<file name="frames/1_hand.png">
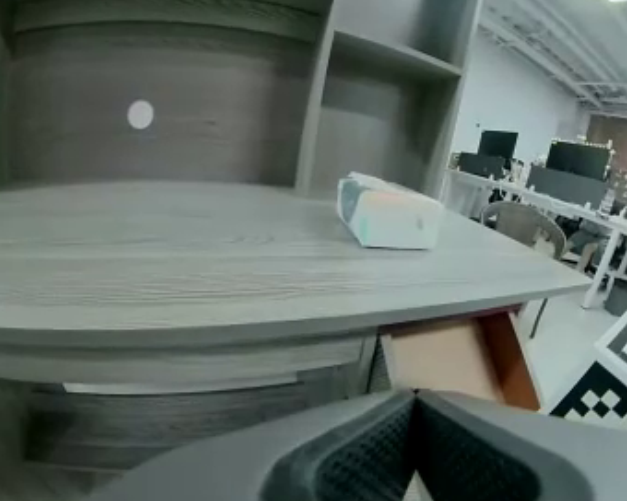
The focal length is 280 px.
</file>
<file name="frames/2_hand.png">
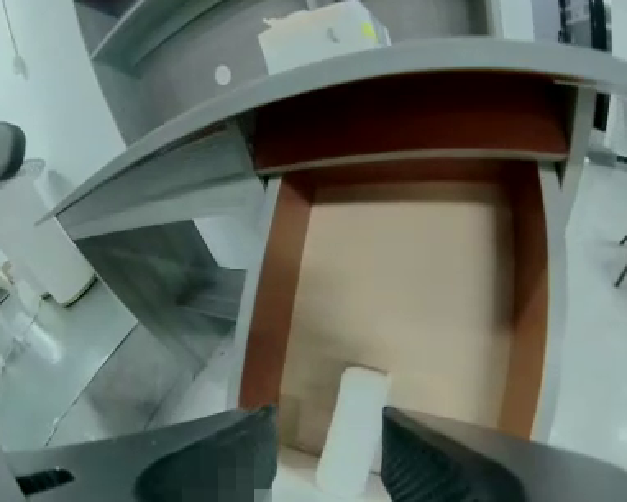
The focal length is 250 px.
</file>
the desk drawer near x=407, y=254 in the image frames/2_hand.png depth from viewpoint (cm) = 18
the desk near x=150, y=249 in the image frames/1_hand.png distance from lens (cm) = 22
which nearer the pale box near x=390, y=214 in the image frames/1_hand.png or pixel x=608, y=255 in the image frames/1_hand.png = pale box near x=390, y=214 in the image frames/1_hand.png
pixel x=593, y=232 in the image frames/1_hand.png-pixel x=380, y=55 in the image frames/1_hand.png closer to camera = pixel x=380, y=55 in the image frames/1_hand.png
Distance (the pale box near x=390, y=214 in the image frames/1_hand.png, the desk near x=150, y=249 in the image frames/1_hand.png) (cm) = 21
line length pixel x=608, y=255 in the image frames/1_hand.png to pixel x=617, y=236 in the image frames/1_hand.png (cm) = 16
